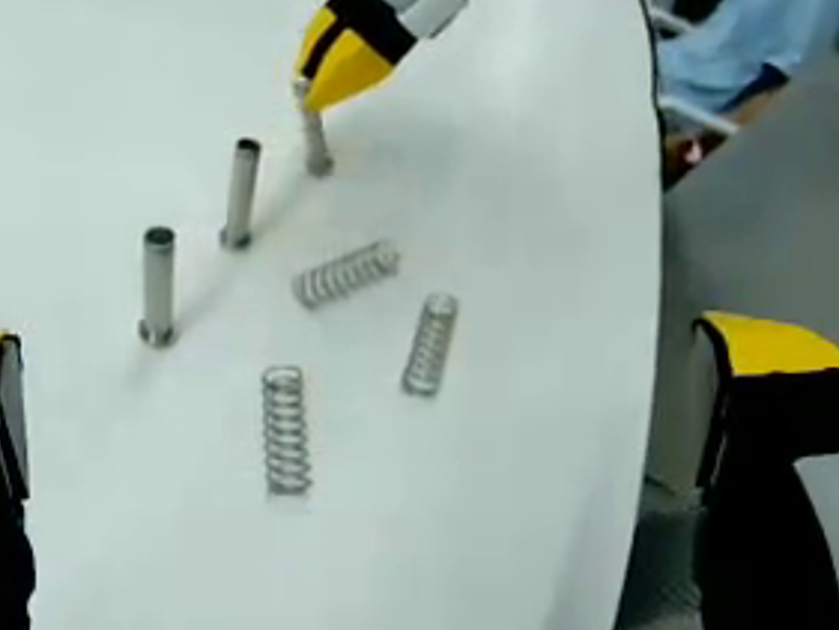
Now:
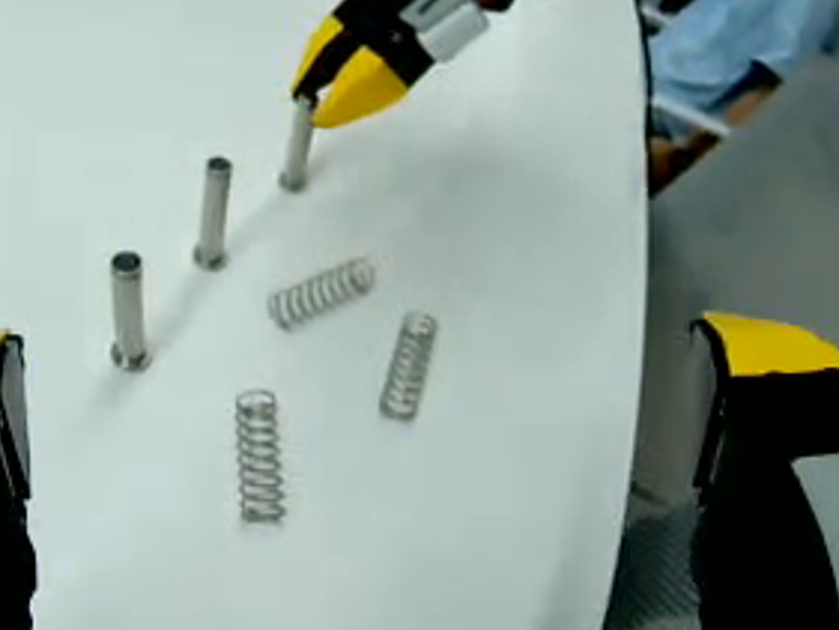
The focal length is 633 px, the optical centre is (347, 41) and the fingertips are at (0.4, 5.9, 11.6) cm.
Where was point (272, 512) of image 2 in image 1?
[298, 484]
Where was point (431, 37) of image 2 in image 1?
[410, 15]
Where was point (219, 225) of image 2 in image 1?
[246, 206]
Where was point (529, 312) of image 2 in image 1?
[547, 296]
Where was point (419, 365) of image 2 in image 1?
[441, 344]
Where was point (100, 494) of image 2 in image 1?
[120, 475]
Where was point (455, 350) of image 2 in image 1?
[474, 331]
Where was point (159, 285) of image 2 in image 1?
[184, 266]
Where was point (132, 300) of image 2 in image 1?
[164, 273]
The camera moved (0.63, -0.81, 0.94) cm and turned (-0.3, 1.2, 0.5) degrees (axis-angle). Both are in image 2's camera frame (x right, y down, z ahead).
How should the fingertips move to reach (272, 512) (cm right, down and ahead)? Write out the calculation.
Same point in image 1: (298, 484)
Lens distortion: too large to triangulate
Depth by eye ≈ 17.6 cm
Right of the camera ≈ -2.6 cm
Down from the camera ≈ 16.6 cm
From the fingertips = (right, down, depth) − fingertips = (-2.6, 16.6, 17.6) − (0.4, 5.9, 11.6) = (-3.0, 10.7, 6.0) cm
Between the fingers? no
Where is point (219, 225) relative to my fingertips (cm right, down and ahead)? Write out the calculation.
Same point in image 1: (246, 206)
Lens distortion: too large to triangulate
Depth by eye ≈ 27.5 cm
Right of the camera ≈ -5.8 cm
Down from the camera ≈ 8.4 cm
From the fingertips = (right, down, depth) − fingertips = (-5.8, 8.4, 27.5) − (0.4, 5.9, 11.6) = (-6.2, 2.5, 15.9) cm
Between the fingers? no
